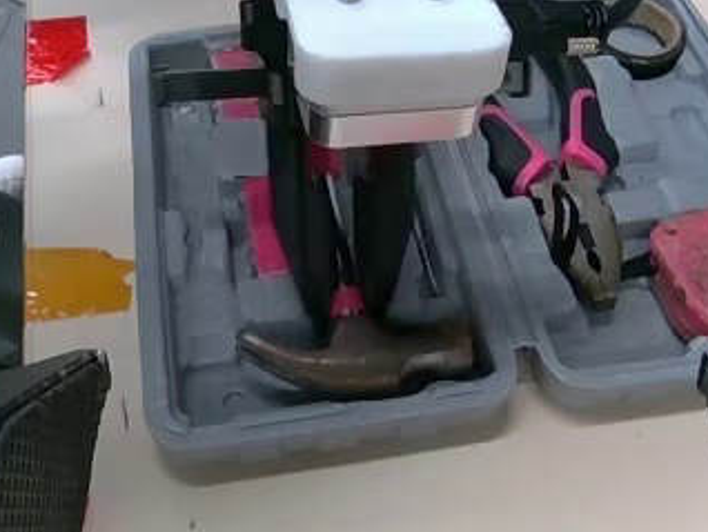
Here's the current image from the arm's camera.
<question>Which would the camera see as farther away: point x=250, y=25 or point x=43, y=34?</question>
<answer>point x=43, y=34</answer>
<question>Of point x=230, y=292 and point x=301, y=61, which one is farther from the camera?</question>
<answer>point x=230, y=292</answer>
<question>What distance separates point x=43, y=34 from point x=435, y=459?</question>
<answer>about 28.2cm</answer>
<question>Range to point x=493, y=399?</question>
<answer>about 26.9cm</answer>
